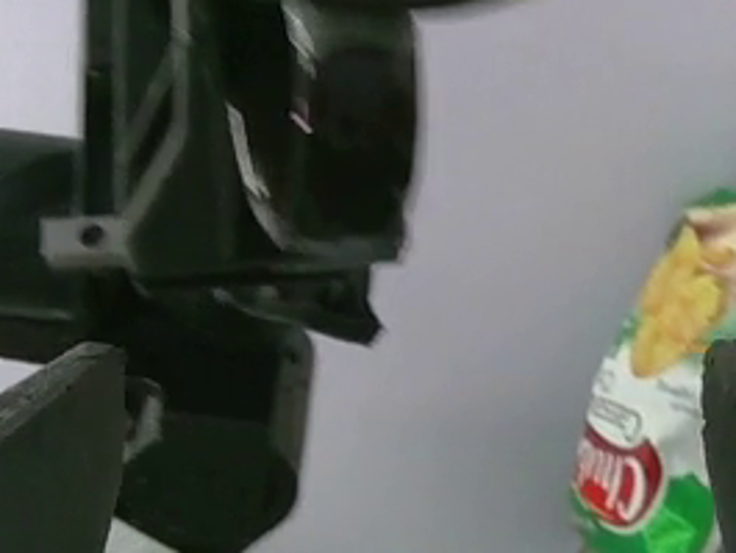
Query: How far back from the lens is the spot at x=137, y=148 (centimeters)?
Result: 23.1 cm
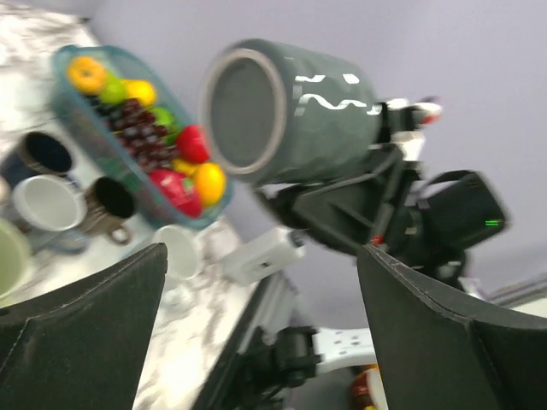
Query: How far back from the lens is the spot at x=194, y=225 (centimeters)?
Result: 57.1 cm
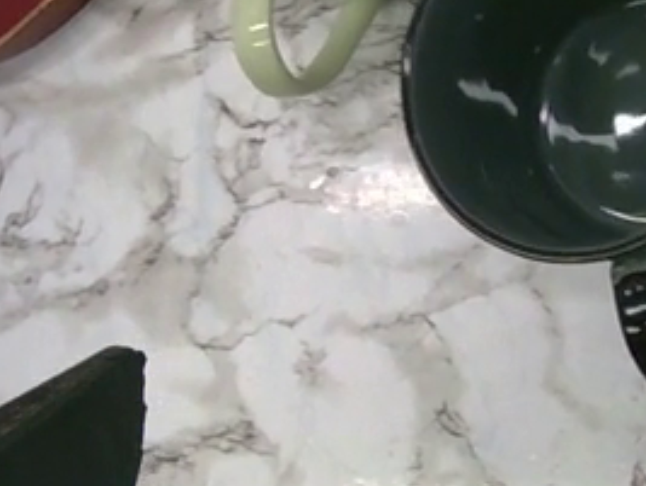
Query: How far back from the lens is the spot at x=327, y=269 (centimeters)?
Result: 36.1 cm
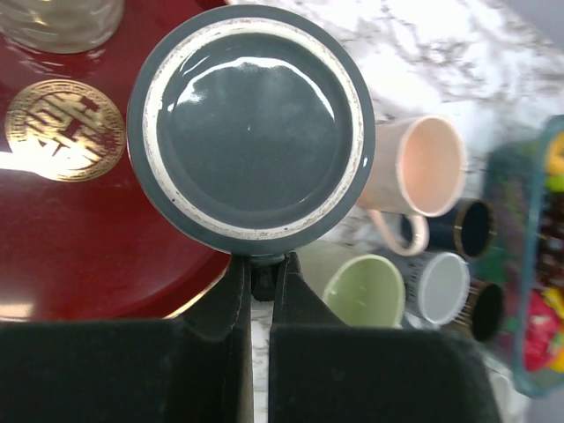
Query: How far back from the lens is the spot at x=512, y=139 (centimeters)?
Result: 50.9 cm
